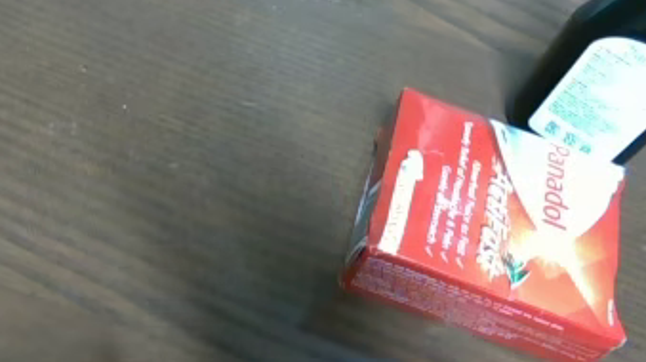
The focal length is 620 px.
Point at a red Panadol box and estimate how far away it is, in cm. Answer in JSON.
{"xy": [484, 241], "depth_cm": 19.5}
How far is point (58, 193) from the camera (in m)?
0.212
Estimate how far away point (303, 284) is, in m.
0.212
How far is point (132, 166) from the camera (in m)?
0.222
